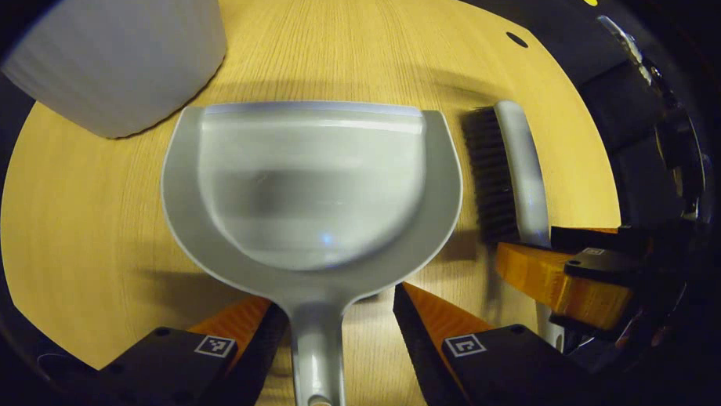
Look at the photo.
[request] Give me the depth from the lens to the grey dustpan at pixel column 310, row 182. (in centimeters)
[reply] 17.1 centimeters
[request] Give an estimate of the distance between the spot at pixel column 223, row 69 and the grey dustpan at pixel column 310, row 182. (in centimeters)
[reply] 16.3 centimeters
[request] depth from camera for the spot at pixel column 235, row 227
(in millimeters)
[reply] 153 millimeters
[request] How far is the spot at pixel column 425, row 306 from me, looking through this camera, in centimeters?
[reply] 11.6 centimeters
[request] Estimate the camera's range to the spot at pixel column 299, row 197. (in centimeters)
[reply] 16.7 centimeters
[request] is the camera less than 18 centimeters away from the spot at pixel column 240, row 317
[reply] Yes
